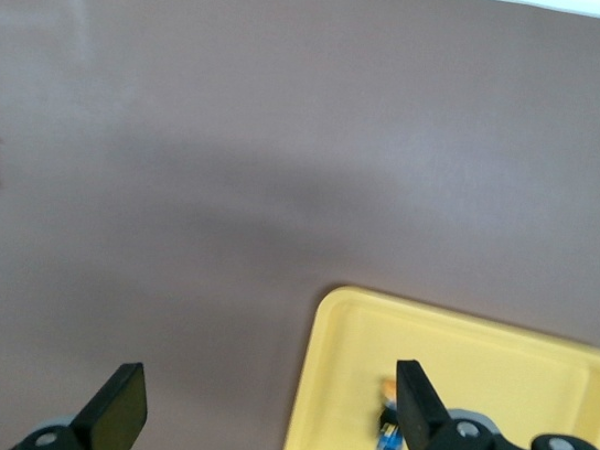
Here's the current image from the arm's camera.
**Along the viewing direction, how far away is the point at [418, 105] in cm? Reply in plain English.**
The distance from the camera to the point at [418, 105] is 47.0 cm.

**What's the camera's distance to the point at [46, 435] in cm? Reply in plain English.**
The distance between the lens and the point at [46, 435] is 10.5 cm.

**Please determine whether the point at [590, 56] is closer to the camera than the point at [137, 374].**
No.

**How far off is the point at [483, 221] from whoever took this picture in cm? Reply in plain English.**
The point at [483, 221] has a depth from the camera of 47.1 cm.

